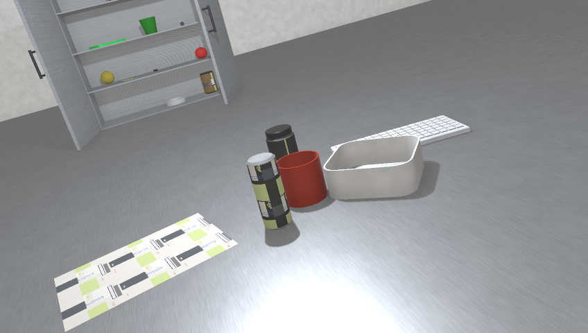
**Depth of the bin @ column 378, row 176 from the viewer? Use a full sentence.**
Along the camera's viewing axis, the bin @ column 378, row 176 is 832 mm out.

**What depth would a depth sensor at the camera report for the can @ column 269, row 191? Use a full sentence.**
Judging by eye, the can @ column 269, row 191 is 797 mm from the camera.

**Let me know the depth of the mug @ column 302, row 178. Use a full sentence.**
The camera sees the mug @ column 302, row 178 at a depth of 867 mm.

